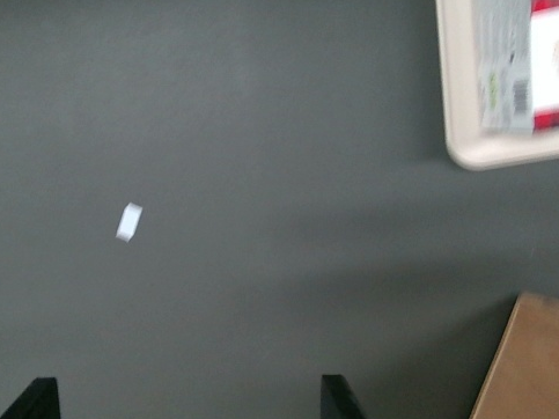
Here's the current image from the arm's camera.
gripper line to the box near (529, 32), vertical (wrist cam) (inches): 7 up
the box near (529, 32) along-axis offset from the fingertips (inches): 9
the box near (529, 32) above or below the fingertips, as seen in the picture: above
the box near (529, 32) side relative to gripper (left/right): right
